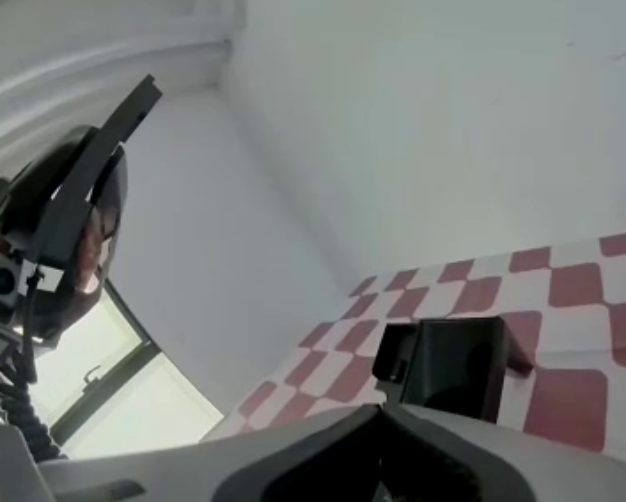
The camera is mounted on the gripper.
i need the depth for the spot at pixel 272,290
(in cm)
150.3
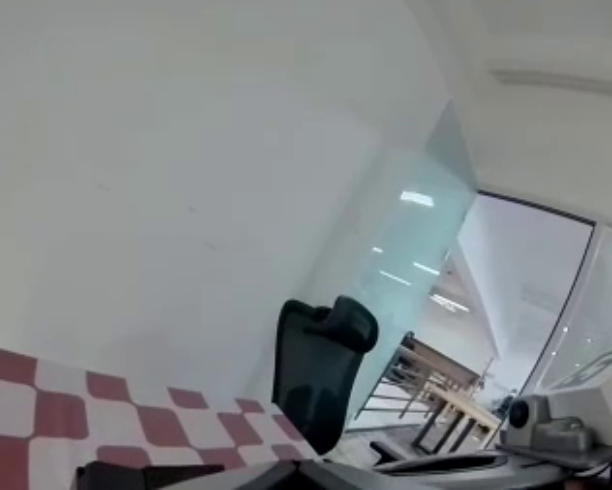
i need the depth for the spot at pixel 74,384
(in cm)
30.5
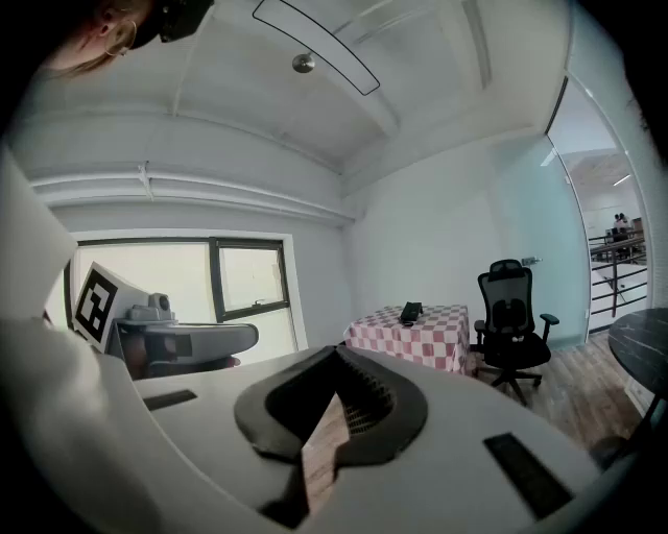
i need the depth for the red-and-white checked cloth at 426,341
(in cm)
82.1
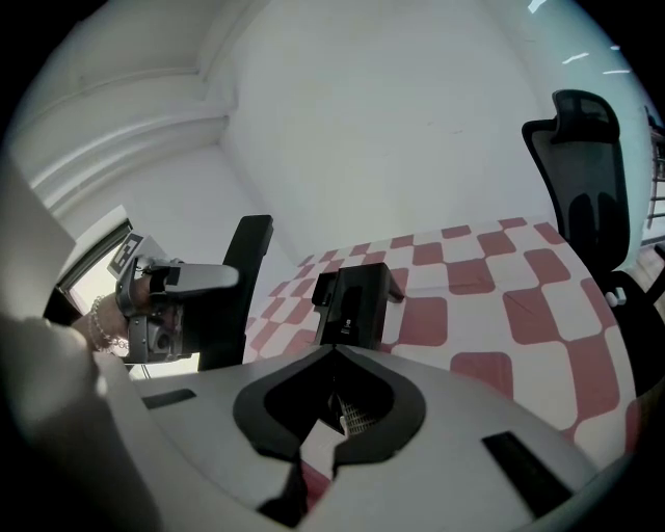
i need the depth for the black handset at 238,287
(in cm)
14.6
